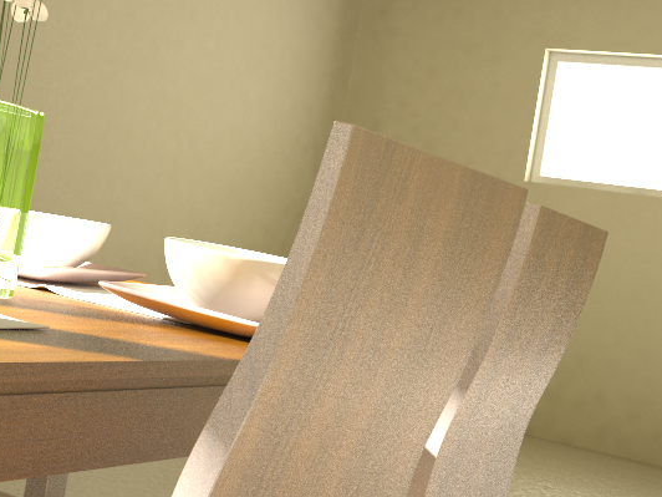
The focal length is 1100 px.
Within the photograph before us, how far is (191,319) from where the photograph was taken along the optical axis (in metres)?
1.44

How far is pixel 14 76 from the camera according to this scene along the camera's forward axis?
500 cm

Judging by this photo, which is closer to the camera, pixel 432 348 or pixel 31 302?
pixel 432 348

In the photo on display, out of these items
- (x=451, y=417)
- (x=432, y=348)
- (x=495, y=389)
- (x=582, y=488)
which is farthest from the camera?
(x=582, y=488)

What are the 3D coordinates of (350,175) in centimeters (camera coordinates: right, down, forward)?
(1, -5, 80)

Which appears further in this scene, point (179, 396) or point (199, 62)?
point (199, 62)

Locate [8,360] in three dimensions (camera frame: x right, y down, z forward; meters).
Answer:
(-0.27, 0.09, 0.93)

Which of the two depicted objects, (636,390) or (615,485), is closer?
(615,485)

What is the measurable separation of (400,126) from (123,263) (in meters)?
2.31

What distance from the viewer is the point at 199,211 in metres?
6.30

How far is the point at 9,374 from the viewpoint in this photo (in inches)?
36.2

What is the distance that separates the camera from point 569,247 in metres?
1.43

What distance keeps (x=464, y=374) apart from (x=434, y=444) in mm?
91

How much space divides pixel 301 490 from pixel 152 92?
5.06 meters

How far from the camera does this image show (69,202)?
5.41 metres

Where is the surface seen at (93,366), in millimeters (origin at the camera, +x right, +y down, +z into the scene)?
(-213, 106, 1005)

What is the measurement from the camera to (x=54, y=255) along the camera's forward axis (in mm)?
1799

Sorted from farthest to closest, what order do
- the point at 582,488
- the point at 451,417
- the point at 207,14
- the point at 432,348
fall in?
the point at 207,14, the point at 582,488, the point at 451,417, the point at 432,348

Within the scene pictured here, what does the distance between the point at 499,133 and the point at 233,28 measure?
5.98ft

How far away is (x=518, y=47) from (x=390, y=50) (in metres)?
0.91

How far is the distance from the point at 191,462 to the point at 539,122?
6.31 m

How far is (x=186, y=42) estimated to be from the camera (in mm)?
5983

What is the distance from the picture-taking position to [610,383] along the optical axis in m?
6.46
